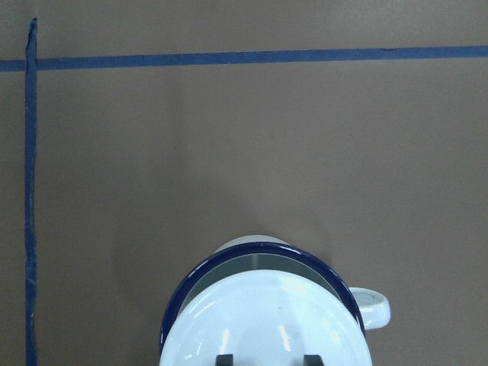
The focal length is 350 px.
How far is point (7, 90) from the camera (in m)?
0.297
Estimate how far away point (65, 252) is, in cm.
29.3
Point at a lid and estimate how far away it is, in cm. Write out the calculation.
Position in the image: (264, 316)
Edge pixels: (178, 317), (353, 317)
Size in pixels = 353 − 178 = 175 px
True size ≈ 8.8 cm
Distance from the camera = focal length × true size ÷ size in pixels = 350 × 8.8 ÷ 175 = 17.6 cm
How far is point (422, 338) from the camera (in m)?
0.288
